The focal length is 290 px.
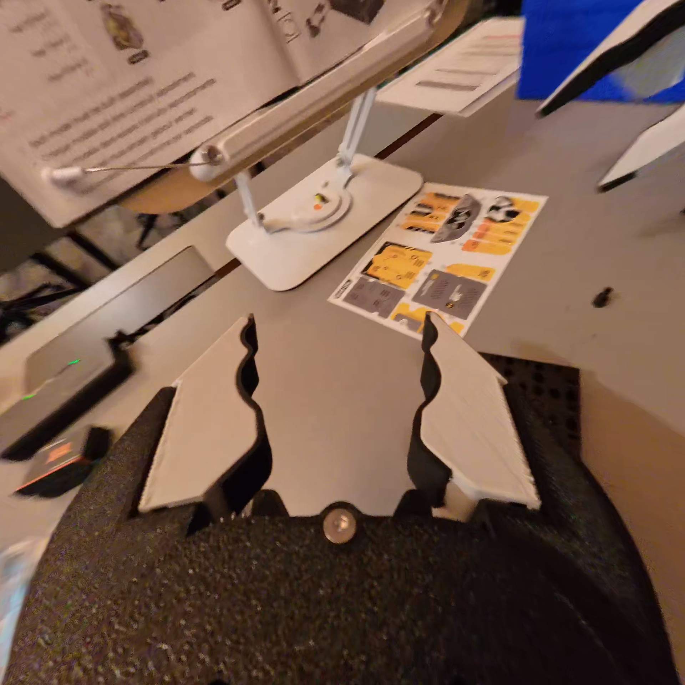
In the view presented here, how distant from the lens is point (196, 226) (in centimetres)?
43.5

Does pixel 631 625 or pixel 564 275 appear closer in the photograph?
pixel 631 625

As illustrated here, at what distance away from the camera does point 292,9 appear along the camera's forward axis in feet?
0.596

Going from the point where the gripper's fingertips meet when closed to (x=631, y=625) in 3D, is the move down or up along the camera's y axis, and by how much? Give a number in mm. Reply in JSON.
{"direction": "down", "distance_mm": 58}

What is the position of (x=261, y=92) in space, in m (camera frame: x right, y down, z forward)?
(-0.053, -0.165, 0.190)

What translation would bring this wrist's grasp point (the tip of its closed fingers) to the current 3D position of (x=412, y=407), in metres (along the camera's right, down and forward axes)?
(0.051, 0.061, 0.055)

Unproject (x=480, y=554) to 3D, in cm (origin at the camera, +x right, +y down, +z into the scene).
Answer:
(2.3, 3.6, 4.8)

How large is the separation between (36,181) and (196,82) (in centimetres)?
11.1

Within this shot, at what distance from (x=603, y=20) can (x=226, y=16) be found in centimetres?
36.1

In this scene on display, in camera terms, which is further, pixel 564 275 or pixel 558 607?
pixel 564 275

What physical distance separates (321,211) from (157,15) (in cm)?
20.1

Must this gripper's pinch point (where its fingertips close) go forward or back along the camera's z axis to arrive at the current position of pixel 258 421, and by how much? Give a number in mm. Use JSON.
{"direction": "back", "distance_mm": 76}

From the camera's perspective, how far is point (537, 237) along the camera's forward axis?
0.837 ft

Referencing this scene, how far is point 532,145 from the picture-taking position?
321 millimetres

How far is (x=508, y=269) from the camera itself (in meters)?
0.246

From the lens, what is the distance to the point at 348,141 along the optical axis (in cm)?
33.4

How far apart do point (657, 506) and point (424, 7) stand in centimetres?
34.2

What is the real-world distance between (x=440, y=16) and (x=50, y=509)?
1.683ft

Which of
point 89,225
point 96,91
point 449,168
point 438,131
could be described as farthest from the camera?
point 89,225

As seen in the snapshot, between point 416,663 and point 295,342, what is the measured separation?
0.239 metres

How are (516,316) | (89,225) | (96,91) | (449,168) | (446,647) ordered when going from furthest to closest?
(89,225) → (449,168) → (516,316) → (96,91) → (446,647)

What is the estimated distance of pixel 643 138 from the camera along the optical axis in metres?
0.154

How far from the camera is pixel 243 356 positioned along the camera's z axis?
0.330ft

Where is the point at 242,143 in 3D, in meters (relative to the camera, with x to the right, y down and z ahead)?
(-0.065, -0.130, 0.187)

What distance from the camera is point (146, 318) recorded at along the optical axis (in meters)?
0.349

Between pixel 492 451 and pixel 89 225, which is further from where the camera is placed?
pixel 89 225

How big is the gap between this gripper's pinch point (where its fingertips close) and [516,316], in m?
0.151
